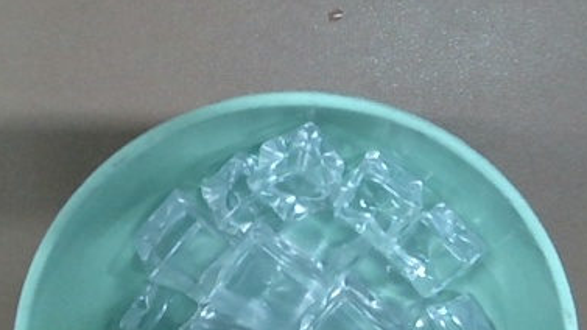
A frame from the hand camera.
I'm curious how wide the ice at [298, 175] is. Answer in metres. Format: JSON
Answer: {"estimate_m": 0.024}
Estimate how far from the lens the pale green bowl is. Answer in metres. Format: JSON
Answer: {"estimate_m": 0.157}
